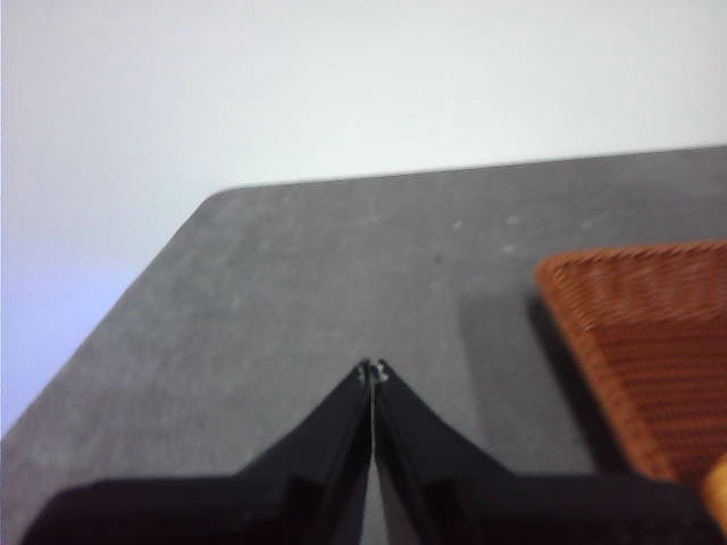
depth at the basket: 0.39 m.
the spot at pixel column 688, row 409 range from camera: 0.33 m.
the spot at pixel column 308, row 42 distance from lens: 0.69 m.
